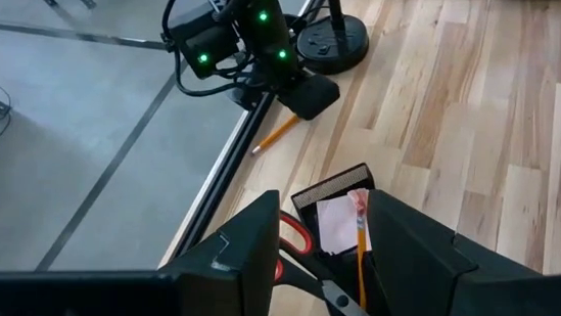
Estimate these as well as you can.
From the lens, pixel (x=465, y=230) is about 38.6 cm away.
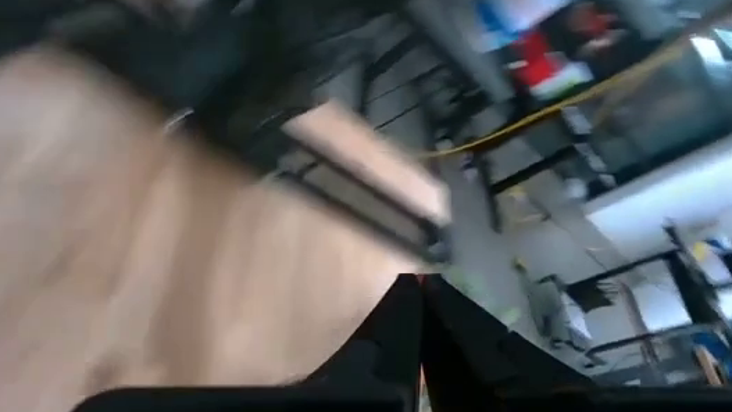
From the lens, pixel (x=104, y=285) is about 31.4 cm away.
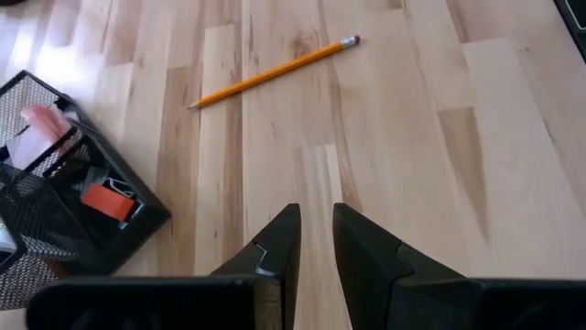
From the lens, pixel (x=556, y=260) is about 22.5 cm away.
